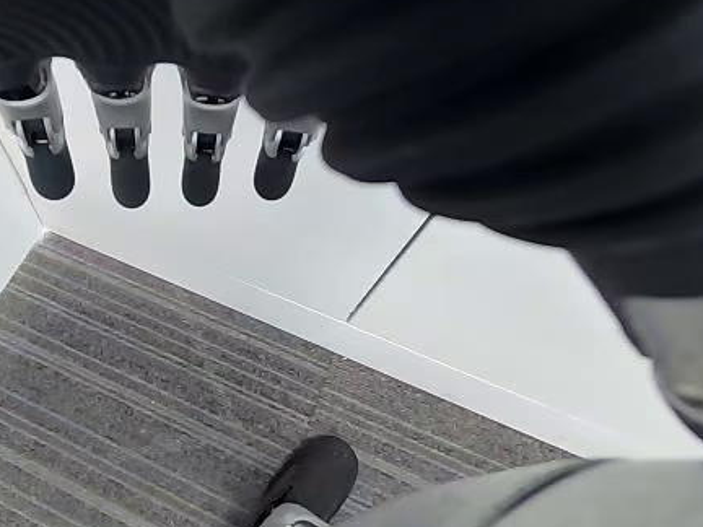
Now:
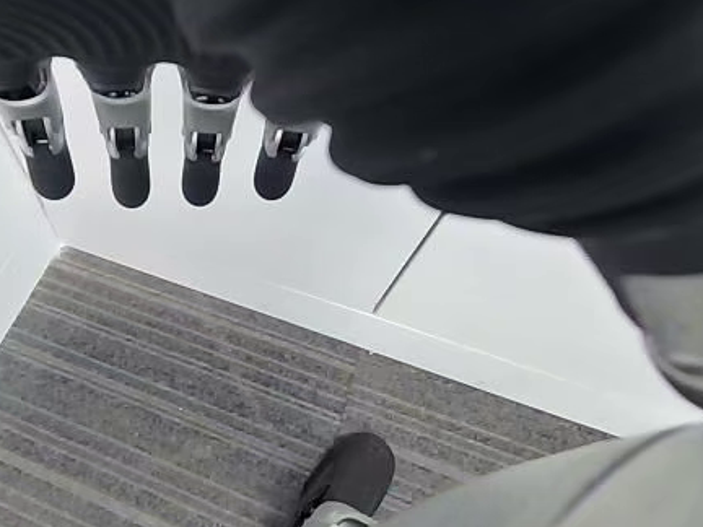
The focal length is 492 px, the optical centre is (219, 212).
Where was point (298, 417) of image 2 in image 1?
[268, 417]
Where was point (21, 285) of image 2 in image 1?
[3, 270]
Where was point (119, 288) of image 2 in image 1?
[100, 278]
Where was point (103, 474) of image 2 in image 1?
[72, 461]
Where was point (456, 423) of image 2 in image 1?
[421, 433]
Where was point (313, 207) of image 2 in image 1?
[293, 218]
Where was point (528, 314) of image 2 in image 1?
[496, 336]
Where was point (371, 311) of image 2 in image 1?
[346, 319]
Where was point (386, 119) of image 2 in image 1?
on the gripper
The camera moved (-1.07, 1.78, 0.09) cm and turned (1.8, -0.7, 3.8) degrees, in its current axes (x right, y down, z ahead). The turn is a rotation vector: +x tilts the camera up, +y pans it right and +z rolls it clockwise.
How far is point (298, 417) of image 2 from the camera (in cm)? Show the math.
In image 1: (268, 417)
Lens distortion: small
Without the rotation = (268, 417) rotated by (-1.8, 0.7, -3.8) degrees = (289, 432)
Shift in y = 432 - 417 = 15 px
Pixels from centre = 432 - 212 = 220 px
Depth = (focal length * move down - pixels from centre * move ahead) / shift = (492 * 1.78 - 220 * 0.09) / 15 = (875.76 - 19.8) / 15 = 855.96 / 15 = 57.1 cm
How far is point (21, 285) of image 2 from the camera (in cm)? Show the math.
In image 1: (3, 270)
Lens distortion: small
Without the rotation = (3, 270) rotated by (-1.8, 0.7, -3.8) degrees = (14, 299)
Shift in y = 299 - 285 = 14 px
Pixels from centre = 299 - 212 = 87 px
Depth = (focal length * move down - pixels from centre * move ahead) / shift = (492 * 1.78 - 87 * 0.09) / 14 = (875.76 - 7.83) / 14 = 867.93 / 14 = 62.0 cm
